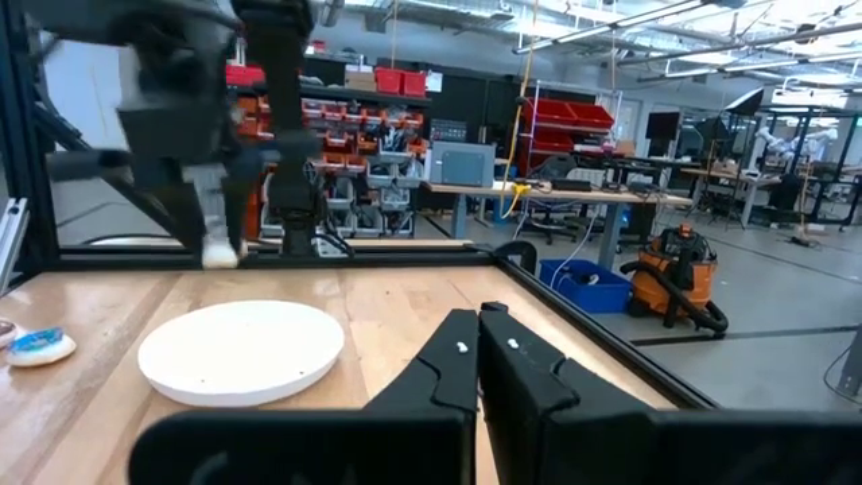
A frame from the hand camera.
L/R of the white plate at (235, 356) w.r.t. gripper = left
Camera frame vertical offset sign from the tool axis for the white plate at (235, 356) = down
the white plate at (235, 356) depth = 44 cm
